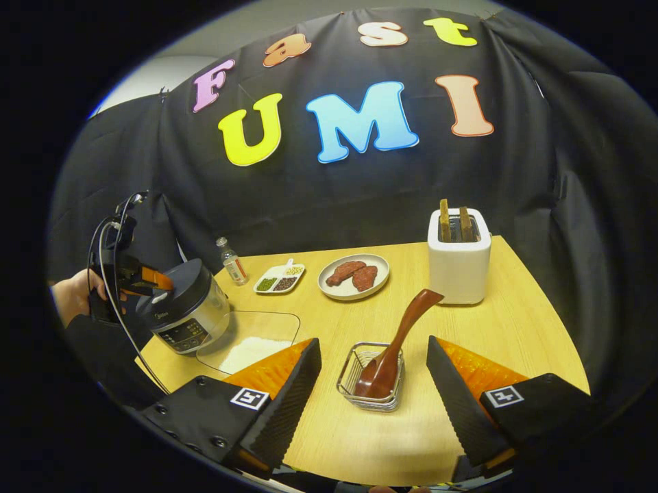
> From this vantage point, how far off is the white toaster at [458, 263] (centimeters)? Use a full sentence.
The estimated depth of the white toaster at [458, 263] from the camera is 33.7 centimeters.
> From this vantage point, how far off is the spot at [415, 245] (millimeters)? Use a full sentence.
The depth of the spot at [415, 245] is 673 millimeters.
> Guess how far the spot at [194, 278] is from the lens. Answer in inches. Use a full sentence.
The spot at [194, 278] is at a depth of 17.1 inches.
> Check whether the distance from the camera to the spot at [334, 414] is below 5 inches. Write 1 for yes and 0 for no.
0
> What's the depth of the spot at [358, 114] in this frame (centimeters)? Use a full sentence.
In camera coordinates, the spot at [358, 114] has a depth of 61.2 centimeters.
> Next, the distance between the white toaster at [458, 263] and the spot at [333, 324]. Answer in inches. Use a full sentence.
The vector from the white toaster at [458, 263] to the spot at [333, 324] has a length of 11.6 inches.
